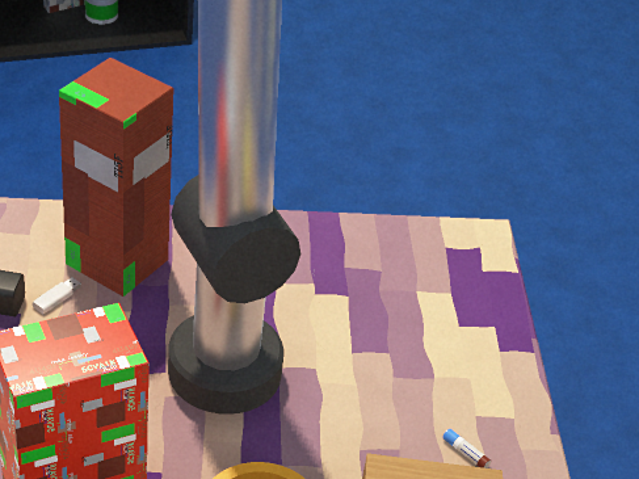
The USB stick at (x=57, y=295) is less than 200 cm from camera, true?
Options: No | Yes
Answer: Yes
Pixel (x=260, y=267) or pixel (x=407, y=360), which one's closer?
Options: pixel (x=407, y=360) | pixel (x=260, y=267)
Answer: pixel (x=260, y=267)
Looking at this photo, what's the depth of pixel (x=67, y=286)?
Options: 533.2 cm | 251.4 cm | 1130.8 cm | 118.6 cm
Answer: 118.6 cm
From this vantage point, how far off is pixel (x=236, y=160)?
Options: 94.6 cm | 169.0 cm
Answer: 94.6 cm
